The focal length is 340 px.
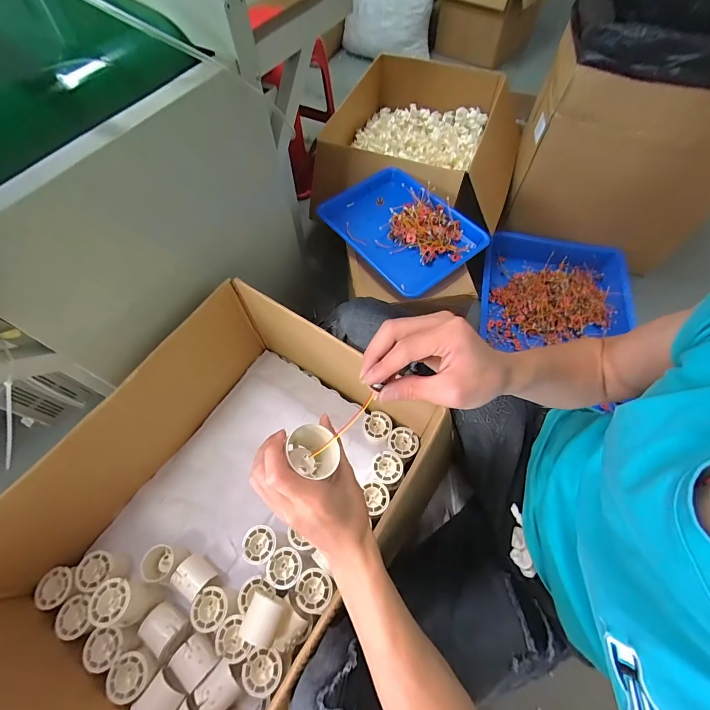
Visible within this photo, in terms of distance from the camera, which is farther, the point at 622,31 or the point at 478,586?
the point at 622,31

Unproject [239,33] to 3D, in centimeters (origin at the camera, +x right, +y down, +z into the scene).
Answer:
(-15.4, -43.0, 46.1)

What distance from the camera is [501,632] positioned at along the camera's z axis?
0.393 meters

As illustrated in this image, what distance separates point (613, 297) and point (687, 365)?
3.070 feet

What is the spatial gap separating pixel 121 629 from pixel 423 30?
2.431 m

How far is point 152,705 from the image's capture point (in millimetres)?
471

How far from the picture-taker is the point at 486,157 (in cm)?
106.7

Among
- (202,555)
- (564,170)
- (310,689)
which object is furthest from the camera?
(564,170)

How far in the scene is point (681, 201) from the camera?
96.2 cm

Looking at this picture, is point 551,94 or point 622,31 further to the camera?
point 551,94

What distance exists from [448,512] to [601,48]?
97.4 centimetres

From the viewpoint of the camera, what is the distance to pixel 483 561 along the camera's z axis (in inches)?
19.03

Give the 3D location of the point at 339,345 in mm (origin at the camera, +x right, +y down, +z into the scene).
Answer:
(-24, -14, 537)

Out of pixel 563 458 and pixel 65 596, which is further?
pixel 65 596

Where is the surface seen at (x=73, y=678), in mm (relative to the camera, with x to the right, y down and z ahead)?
(-384, 441, 469)

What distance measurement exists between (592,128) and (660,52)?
0.510ft

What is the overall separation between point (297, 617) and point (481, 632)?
0.263m

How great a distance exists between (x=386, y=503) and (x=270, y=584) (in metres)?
0.213

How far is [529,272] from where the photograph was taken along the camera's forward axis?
108.8 cm

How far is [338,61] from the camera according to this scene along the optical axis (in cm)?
178.8

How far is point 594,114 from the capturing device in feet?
2.624

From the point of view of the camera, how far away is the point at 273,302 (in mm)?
568

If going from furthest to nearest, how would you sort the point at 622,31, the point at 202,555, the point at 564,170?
the point at 564,170
the point at 622,31
the point at 202,555
